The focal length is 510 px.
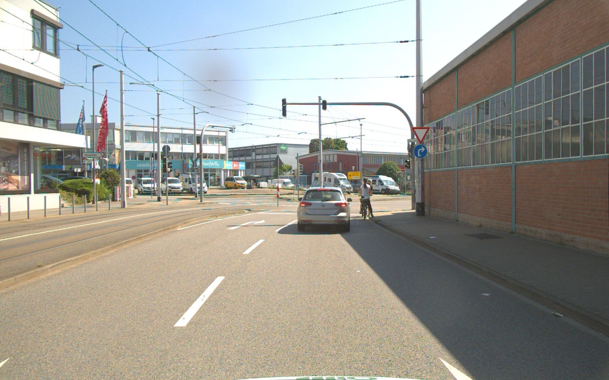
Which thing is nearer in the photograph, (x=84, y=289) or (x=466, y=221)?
(x=84, y=289)

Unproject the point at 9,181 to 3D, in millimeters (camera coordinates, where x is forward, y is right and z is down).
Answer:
(26779, -15692, -276)

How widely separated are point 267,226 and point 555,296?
13314mm

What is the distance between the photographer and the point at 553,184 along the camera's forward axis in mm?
11679

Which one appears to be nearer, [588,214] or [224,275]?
[224,275]

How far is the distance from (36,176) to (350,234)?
23.2 meters

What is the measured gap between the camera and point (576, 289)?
7058 millimetres

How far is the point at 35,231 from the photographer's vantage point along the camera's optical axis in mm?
15932

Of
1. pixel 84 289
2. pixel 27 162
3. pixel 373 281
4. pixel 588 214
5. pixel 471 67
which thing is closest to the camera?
pixel 84 289

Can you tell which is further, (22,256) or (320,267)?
(22,256)

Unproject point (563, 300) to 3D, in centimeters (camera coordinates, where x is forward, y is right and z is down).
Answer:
(646, 321, 137)

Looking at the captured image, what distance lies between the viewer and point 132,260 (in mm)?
10462

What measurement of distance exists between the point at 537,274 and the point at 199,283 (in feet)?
17.7

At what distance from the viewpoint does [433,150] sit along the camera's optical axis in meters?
22.0

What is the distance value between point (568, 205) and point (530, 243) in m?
1.21

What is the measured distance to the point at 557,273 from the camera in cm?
827

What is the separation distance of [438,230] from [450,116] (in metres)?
5.70

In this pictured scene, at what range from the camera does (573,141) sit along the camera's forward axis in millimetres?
10852

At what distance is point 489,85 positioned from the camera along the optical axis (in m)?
15.6

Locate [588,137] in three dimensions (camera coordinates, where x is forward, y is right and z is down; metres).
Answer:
(10.35, 5.65, -0.96)

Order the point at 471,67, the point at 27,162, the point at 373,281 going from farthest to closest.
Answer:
the point at 27,162, the point at 471,67, the point at 373,281

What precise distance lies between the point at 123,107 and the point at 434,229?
2374 cm

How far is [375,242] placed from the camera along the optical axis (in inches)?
561
